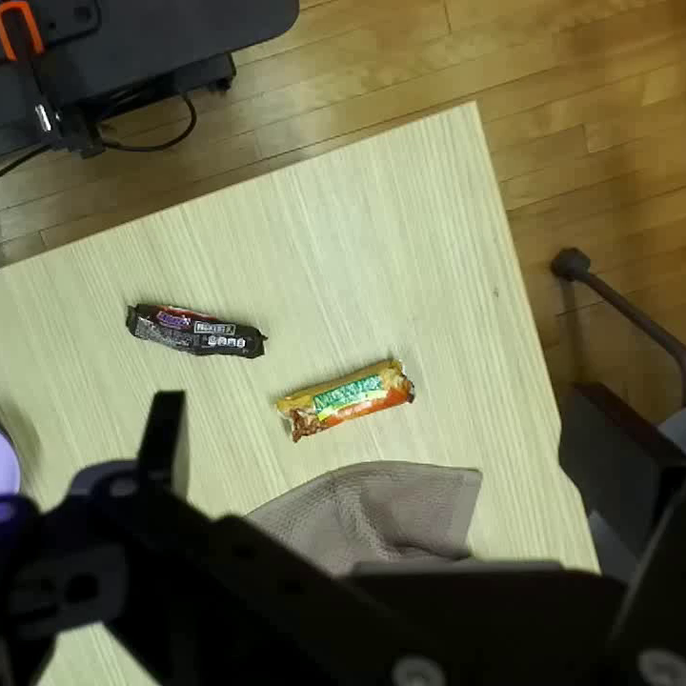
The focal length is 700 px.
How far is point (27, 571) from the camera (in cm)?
10.0
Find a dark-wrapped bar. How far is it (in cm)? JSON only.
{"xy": [196, 330], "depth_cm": 62.7}
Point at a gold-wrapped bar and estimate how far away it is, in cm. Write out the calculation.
Location: (347, 400)
Endpoints: (284, 419), (408, 376)
Span in the image = sqrt((408 - 284)^2 + (419 - 376)^2) = 131 px
Actual span ≈ 12.3 cm
Distance from the camera = focal length * actual span / span in the image = 700 * 12.3 / 131 = 65.7 cm
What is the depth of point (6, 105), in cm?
54.7
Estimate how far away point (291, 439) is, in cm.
68.1
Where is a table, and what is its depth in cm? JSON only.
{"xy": [373, 219], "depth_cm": 63.9}
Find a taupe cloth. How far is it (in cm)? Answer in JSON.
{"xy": [377, 506], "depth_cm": 68.8}
